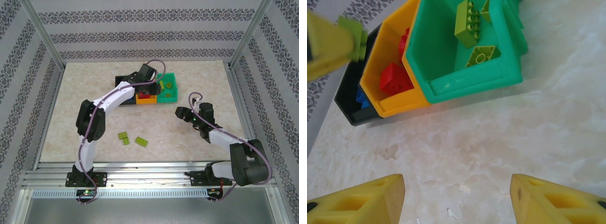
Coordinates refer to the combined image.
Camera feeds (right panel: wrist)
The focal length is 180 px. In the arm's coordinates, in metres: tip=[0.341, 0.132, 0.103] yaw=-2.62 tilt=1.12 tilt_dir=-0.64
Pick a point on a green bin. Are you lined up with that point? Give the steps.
Green bin: at (447, 56)
Going straight down, the gripper lands at: (526, 196)
Offset right in the picture ≈ -0.067 m
Offset up in the picture ≈ 0.191 m
Picture right, in the arm's axes = (cos(yaw), sin(yaw)) = (cos(-2.62), sin(-2.62)) = (-0.867, -0.498)
Picture up, in the arm's axes = (-sin(yaw), cos(yaw)) = (0.498, -0.867)
Move = offset right × picture right + offset up × picture up = -0.067 × (-0.867, -0.498) + 0.191 × (0.498, -0.867) = (0.153, -0.132) m
Goal = tip + move = (0.341, 0.132) + (0.153, -0.132) = (0.494, 0.000) m
Distance to move = √(0.153² + (-0.132)²) = 0.202 m
Lined up (within 0.02 m)? 0.202 ≥ 0.02, so no
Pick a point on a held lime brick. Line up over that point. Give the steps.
Held lime brick: at (354, 30)
Going straight down, the gripper lands at: (526, 196)
Offset right in the picture ≈ -0.071 m
Offset up in the picture ≈ 0.129 m
Picture right, in the arm's axes = (cos(yaw), sin(yaw)) = (cos(-2.62), sin(-2.62)) = (-0.867, -0.498)
Picture up, in the arm's axes = (-sin(yaw), cos(yaw)) = (0.498, -0.867)
Move = offset right × picture right + offset up × picture up = -0.071 × (-0.867, -0.498) + 0.129 × (0.498, -0.867) = (0.126, -0.076) m
Goal = tip + move = (0.341, 0.132) + (0.126, -0.076) = (0.467, 0.056) m
Distance to move = √(0.126² + (-0.076)²) = 0.147 m
Lined up before the move (within 0.02 m)? 0.147 ≥ 0.02, so no
